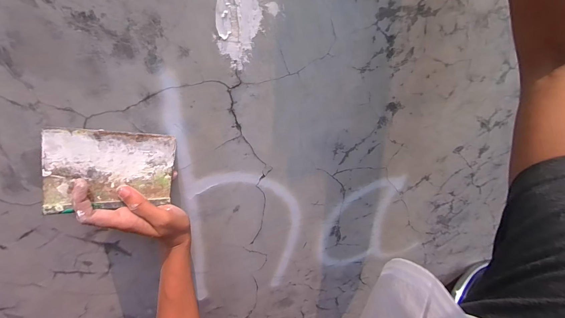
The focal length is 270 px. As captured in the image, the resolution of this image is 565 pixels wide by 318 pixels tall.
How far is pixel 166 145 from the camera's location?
12.15 inches

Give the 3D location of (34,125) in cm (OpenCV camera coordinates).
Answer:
(-24.4, -3.3, 26.2)

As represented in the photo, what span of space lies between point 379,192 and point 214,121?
1.027 feet

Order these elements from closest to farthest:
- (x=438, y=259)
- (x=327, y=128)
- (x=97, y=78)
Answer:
1. (x=97, y=78)
2. (x=327, y=128)
3. (x=438, y=259)

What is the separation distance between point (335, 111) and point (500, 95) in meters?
0.257

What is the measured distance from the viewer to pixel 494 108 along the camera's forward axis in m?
0.410

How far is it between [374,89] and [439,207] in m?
0.341

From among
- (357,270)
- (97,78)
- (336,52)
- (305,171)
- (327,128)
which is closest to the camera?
(97,78)

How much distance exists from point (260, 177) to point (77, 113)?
22.0 centimetres

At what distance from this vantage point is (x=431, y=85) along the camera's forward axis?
358 millimetres

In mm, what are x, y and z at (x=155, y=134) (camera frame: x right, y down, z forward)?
(-144, -28, 301)

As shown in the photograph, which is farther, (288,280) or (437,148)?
(288,280)

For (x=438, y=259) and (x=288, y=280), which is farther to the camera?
(x=438, y=259)

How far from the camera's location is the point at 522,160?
0.776 ft

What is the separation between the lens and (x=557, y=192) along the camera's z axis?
197 millimetres

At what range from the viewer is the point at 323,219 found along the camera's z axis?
1.546 feet

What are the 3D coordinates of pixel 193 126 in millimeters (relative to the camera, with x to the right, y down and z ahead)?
(-103, -38, 309)

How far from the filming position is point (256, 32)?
26.8 centimetres

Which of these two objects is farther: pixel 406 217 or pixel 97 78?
pixel 406 217

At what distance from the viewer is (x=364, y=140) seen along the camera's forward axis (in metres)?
0.388

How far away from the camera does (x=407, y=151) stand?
421 mm

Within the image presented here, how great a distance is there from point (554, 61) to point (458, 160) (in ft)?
0.870

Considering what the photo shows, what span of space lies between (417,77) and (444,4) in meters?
0.084
